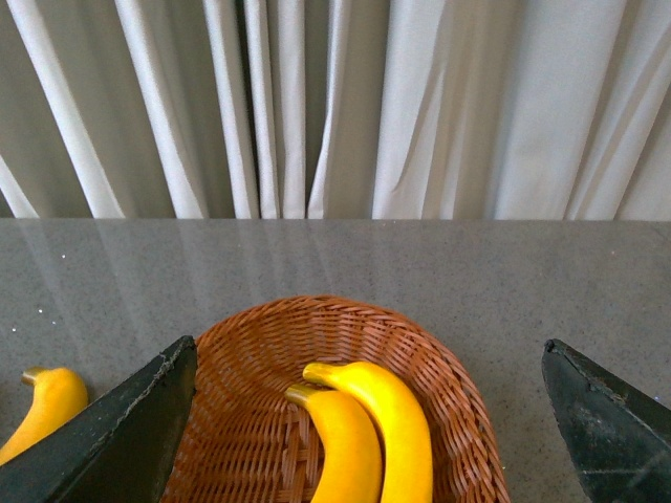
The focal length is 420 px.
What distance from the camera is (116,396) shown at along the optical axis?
0.07m

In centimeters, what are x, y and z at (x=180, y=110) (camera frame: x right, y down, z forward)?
(-21.5, -20.3, 57.6)

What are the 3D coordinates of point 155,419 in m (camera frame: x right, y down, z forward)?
(-0.034, 0.031, 0.079)

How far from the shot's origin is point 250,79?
1.803ft

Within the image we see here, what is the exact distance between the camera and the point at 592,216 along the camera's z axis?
2.036ft

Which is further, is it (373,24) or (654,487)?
(373,24)

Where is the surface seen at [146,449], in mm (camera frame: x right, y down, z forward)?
(-35, 36, 77)

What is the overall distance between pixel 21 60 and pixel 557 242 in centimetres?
77.0

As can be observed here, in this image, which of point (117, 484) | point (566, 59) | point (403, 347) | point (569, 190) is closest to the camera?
point (117, 484)

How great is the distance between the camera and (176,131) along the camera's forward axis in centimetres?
57.8

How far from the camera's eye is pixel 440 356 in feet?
1.05

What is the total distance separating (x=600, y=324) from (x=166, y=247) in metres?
0.55

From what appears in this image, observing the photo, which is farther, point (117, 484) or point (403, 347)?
point (403, 347)

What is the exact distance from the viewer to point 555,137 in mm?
548

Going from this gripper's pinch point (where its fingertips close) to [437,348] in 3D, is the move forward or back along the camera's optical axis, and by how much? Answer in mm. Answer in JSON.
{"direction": "forward", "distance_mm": 227}

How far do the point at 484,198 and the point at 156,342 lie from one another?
1.631 feet

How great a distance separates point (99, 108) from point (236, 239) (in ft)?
0.87

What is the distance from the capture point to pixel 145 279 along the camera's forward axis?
52.2 centimetres

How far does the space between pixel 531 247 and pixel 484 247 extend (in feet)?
0.21

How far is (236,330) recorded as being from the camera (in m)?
0.36

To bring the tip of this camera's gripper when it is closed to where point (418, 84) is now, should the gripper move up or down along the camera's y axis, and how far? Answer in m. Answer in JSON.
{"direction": "up", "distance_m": 0.230}

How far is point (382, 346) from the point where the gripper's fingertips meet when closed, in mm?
267

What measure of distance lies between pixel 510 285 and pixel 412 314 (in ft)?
0.44

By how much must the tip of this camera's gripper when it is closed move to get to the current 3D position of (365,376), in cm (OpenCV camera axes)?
(1.5, 7.2, 22.7)

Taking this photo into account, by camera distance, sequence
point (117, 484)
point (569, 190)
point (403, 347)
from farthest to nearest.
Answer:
point (569, 190) → point (403, 347) → point (117, 484)

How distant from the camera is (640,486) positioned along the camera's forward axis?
0.07 metres

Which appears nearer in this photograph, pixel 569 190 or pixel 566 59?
pixel 566 59
